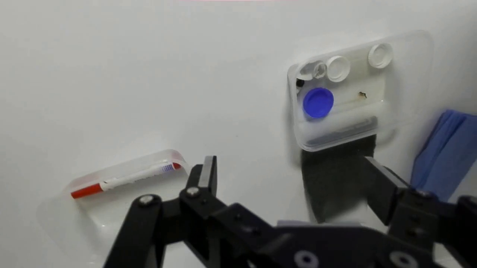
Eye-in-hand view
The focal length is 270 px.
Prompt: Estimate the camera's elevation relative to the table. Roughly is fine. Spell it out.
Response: thirty-one centimetres

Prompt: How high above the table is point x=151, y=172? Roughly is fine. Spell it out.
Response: two centimetres

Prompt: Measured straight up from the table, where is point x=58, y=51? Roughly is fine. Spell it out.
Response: zero centimetres

